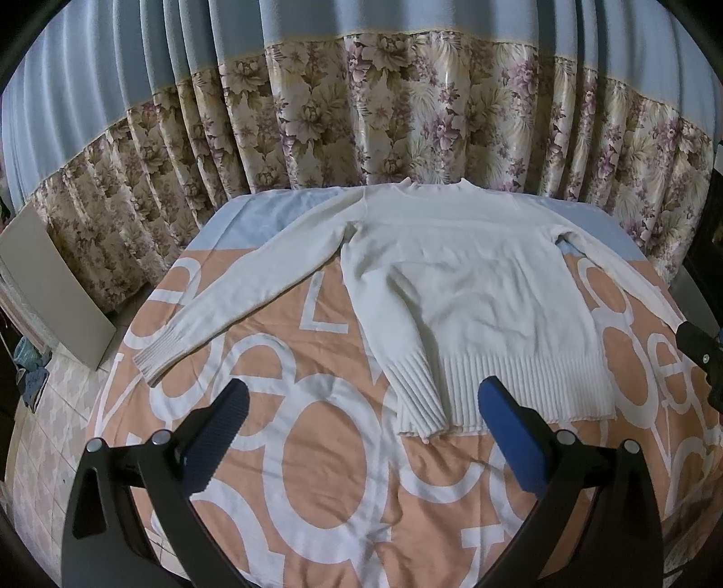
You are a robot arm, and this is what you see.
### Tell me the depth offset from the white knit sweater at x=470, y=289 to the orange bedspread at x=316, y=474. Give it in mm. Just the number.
-136

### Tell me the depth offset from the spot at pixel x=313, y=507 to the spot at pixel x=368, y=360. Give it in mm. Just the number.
112

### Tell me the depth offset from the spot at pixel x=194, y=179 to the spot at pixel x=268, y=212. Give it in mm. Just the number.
-220

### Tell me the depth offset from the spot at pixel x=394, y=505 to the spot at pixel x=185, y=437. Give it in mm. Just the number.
-128

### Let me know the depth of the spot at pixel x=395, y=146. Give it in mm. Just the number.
755

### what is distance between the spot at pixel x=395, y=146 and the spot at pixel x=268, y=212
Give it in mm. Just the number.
452

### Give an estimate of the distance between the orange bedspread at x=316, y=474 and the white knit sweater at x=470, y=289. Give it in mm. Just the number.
291

